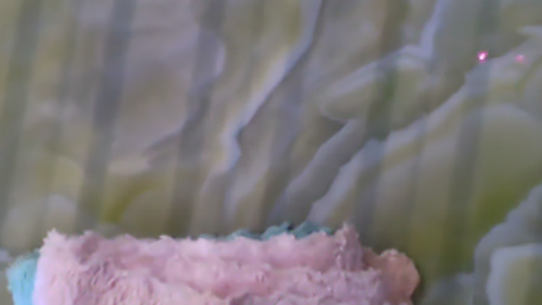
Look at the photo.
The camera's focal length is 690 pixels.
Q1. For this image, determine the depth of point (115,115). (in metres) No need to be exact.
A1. 0.30 metres

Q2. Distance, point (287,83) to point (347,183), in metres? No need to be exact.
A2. 0.05 metres

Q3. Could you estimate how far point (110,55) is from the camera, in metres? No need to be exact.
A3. 0.30 metres

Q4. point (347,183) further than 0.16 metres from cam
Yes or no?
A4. yes

